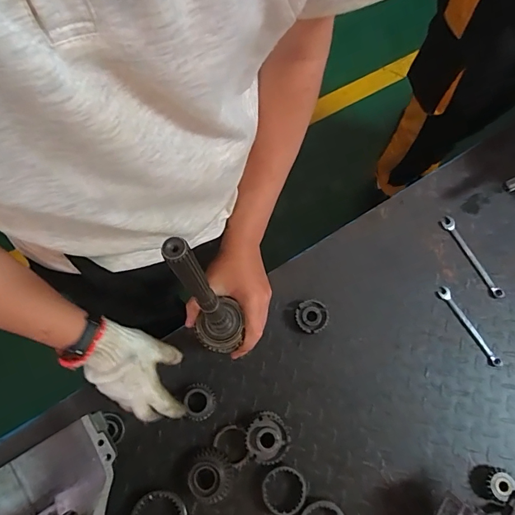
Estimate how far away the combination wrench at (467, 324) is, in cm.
68.7
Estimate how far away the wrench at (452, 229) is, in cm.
73.0
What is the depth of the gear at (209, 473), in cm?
59.5
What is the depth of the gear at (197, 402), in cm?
63.7
